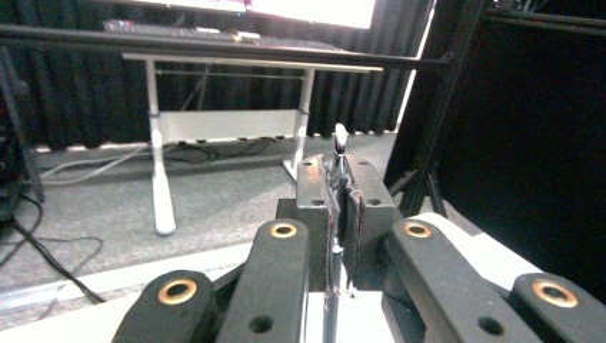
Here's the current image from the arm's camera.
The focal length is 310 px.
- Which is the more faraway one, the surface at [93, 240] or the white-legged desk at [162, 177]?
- the white-legged desk at [162, 177]
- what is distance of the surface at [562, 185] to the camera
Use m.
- 1.014 meters
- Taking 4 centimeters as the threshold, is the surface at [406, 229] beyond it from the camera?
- yes
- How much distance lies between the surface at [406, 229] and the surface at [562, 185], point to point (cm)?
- 125.5 centimeters
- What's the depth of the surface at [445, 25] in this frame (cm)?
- 117.8 centimeters
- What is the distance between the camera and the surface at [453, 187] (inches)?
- 54.6 inches
